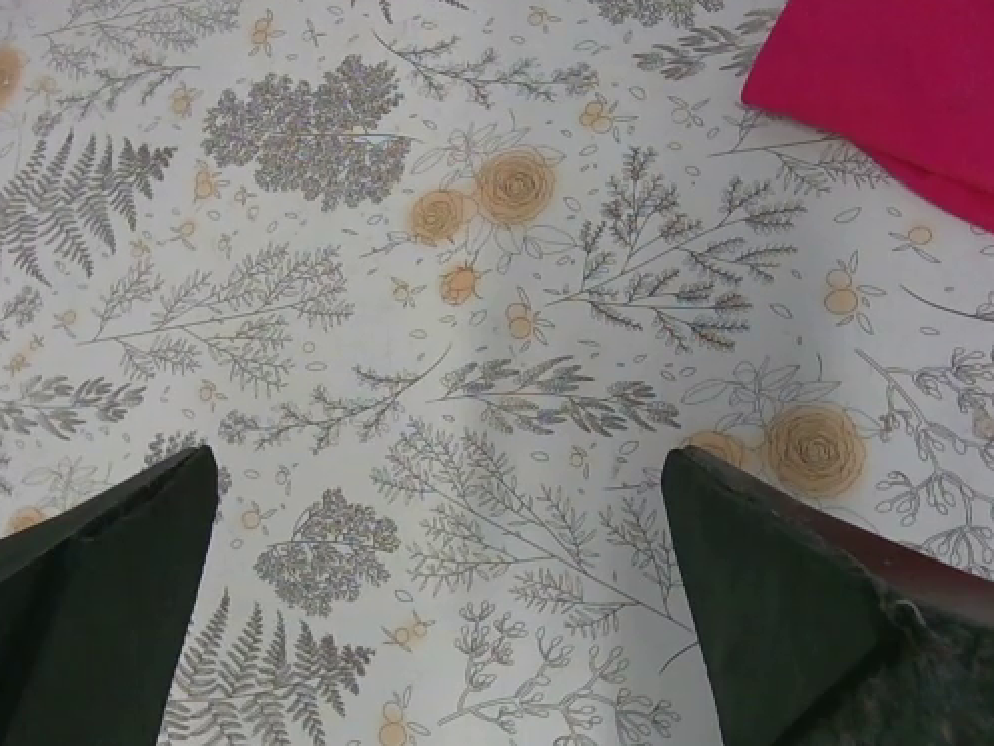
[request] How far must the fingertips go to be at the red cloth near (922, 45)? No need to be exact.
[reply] approx. 31 cm
